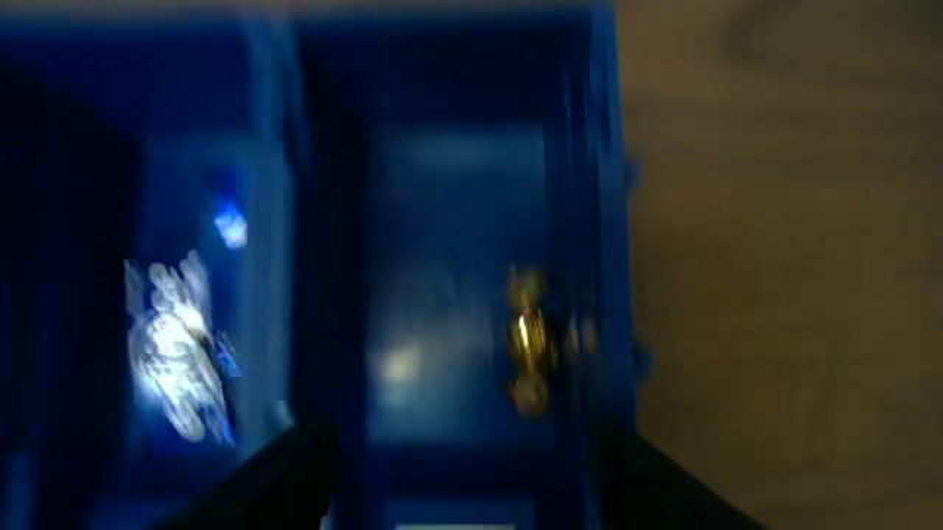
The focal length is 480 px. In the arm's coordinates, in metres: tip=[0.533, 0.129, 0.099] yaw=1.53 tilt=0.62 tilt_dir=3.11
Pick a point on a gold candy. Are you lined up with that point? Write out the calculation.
Gold candy: at (528, 351)
Spot straight below the gripper: (472, 373)
Gap right in the picture ≈ 0.022 m
Gap up in the picture ≈ 0.011 m
Picture right, in the arm's axes = (cos(yaw), sin(yaw)) = (cos(1.53), sin(1.53)) = (0.041, 0.999)
Picture up, in the arm's axes = (-sin(yaw), cos(yaw)) = (-0.999, 0.041)
Move = gap right × picture right + gap up × picture up = 0.022 × (0.041, 0.999) + 0.011 × (-0.999, 0.041) = (-0.010, 0.022) m
New position = tip + move = (0.533, 0.129) + (-0.010, 0.022) = (0.523, 0.151) m
Length of the move = √((-0.010)² + 0.022²) = 0.024 m
Lined up (within 0.02 m)? 0.024 ≥ 0.02, so no
